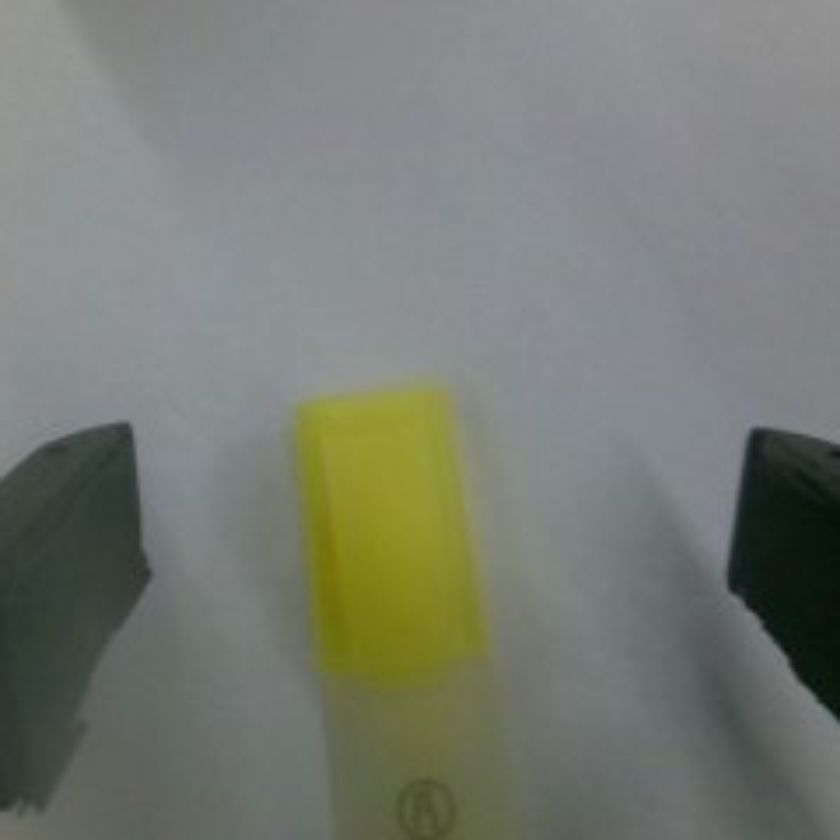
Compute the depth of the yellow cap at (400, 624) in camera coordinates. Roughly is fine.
Approximately 10 cm.

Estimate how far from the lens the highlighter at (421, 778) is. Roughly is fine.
The depth is 11 cm.

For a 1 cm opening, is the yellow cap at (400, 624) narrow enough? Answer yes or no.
no

